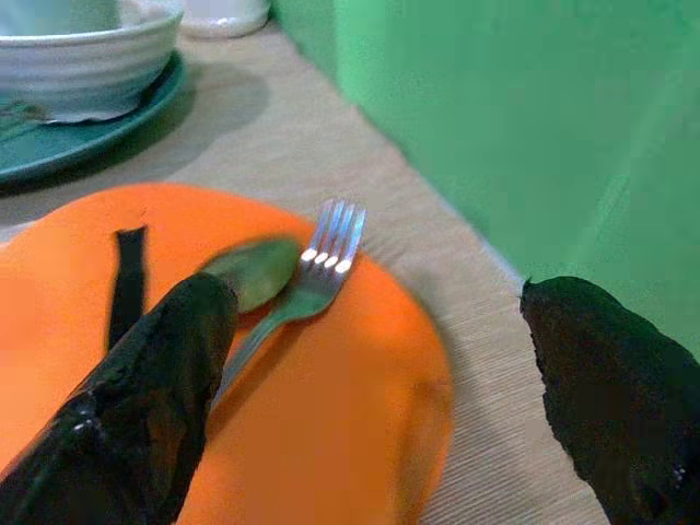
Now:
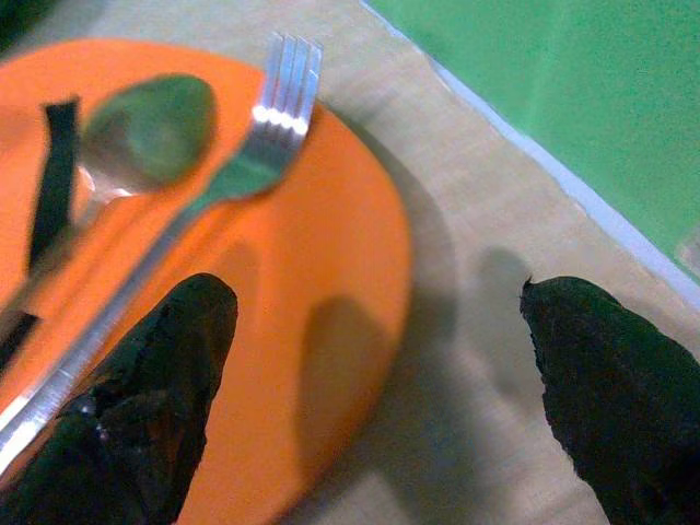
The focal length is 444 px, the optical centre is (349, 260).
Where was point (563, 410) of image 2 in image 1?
on the gripper
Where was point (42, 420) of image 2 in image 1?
hidden
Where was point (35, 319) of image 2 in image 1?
hidden
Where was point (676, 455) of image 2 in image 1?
on the gripper
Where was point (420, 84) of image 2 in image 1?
[467, 252]
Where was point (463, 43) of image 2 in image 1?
[506, 233]
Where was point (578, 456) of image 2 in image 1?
on the gripper
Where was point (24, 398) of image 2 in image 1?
hidden
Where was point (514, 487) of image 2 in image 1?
out of view
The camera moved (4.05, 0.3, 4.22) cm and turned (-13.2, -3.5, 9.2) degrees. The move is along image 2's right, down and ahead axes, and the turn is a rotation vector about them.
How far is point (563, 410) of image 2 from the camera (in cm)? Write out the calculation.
In image 1: it moves with the camera, so can't triangulate
Depth: about 8.4 cm
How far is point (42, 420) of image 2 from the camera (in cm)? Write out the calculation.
In image 1: hidden, so can't triangulate
Depth: about 12.0 cm
